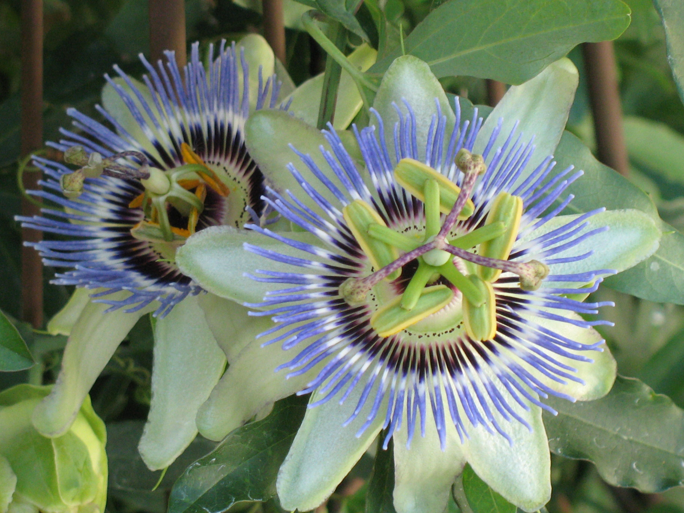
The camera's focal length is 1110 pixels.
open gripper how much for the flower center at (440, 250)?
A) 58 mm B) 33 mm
B)
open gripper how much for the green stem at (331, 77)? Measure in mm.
3 mm
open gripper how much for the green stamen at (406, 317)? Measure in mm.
5 mm
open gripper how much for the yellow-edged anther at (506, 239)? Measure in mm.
6 mm
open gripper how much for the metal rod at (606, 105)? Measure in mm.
7 mm
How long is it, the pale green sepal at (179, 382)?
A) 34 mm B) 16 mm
A)
